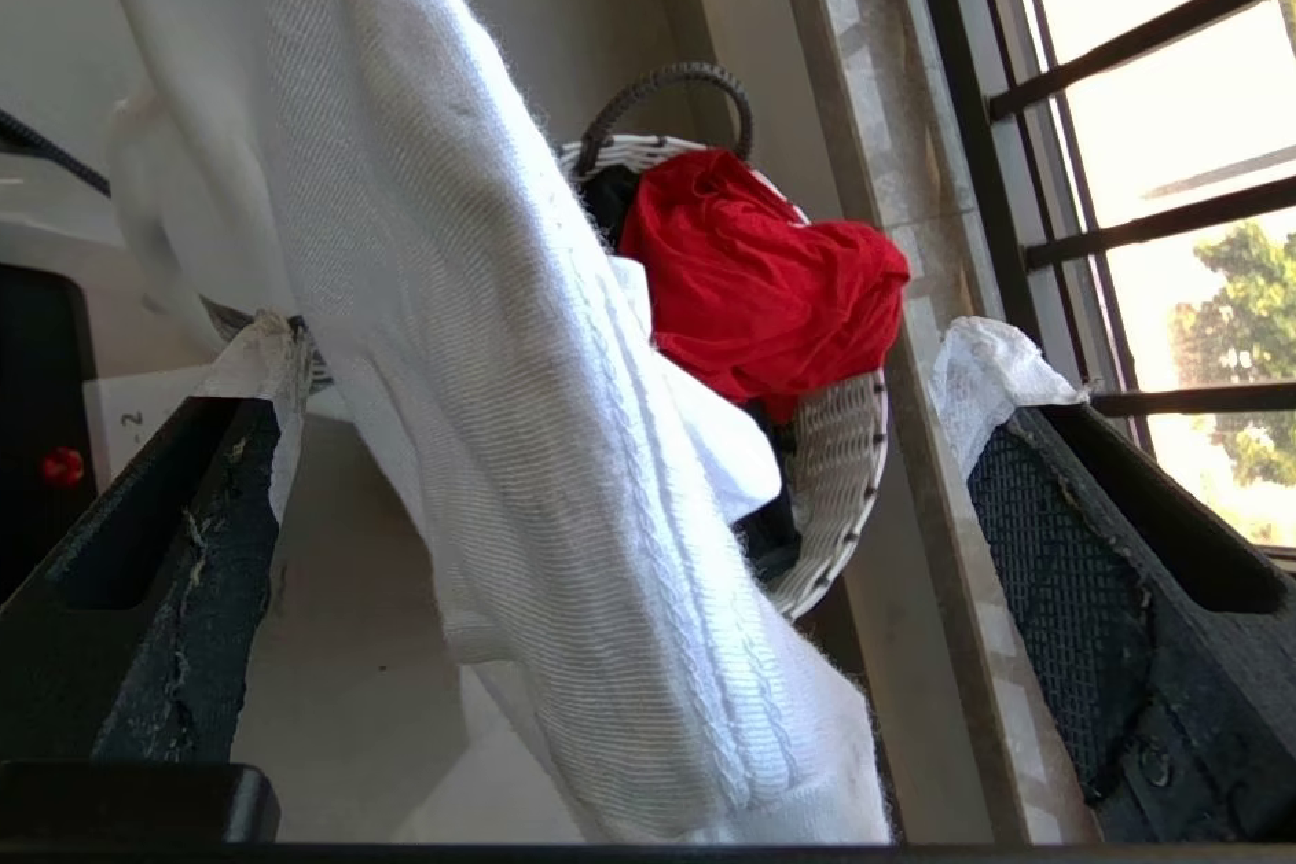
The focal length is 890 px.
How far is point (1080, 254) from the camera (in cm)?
69.5
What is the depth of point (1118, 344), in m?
0.72
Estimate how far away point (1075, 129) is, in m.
0.69
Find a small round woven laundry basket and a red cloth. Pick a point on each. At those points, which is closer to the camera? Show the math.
Small round woven laundry basket: at (834, 463), depth ≈ 71.1 cm
Red cloth: at (774, 289), depth ≈ 62.0 cm
Compare the depths: 62.0 < 71.1
Answer: red cloth
